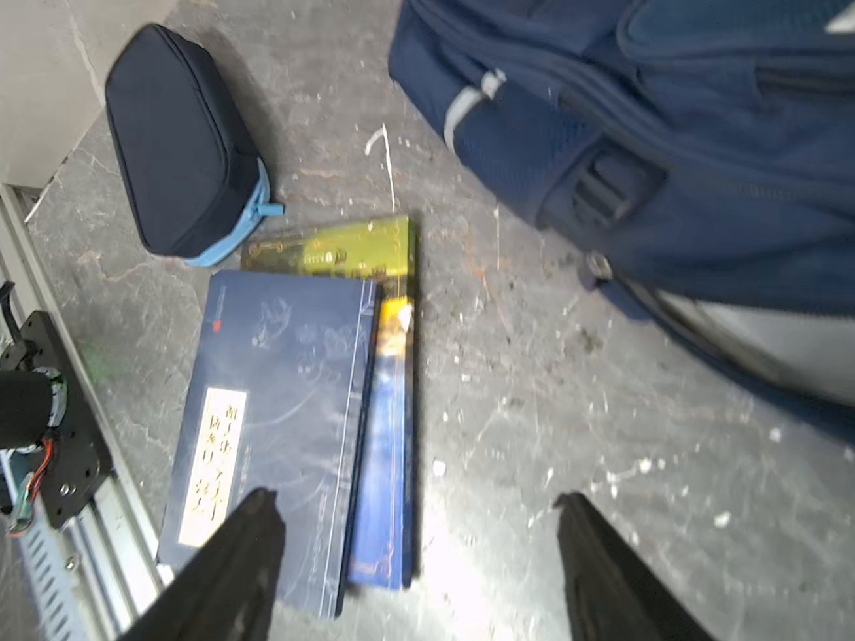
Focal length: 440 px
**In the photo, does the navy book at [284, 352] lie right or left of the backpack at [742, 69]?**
left

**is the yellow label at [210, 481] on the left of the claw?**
Yes.

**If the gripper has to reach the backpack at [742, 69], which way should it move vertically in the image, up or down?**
up

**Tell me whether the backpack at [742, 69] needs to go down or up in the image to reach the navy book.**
down

